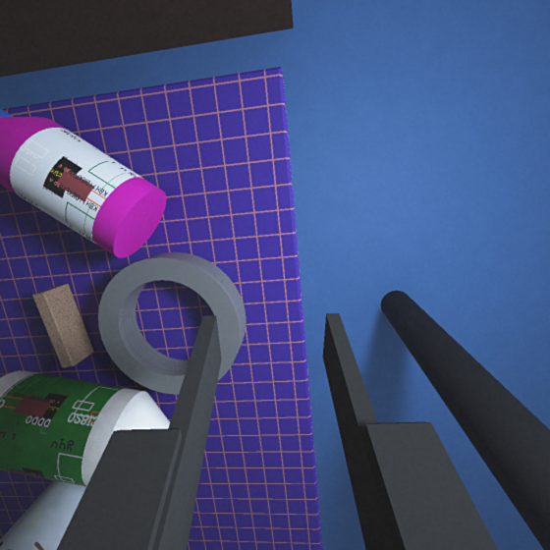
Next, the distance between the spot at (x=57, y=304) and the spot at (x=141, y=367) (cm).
~8 cm

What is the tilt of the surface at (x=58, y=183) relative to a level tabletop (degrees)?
~8°

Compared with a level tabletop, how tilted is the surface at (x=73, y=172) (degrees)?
~29°

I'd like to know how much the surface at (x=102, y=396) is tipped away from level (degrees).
~89°

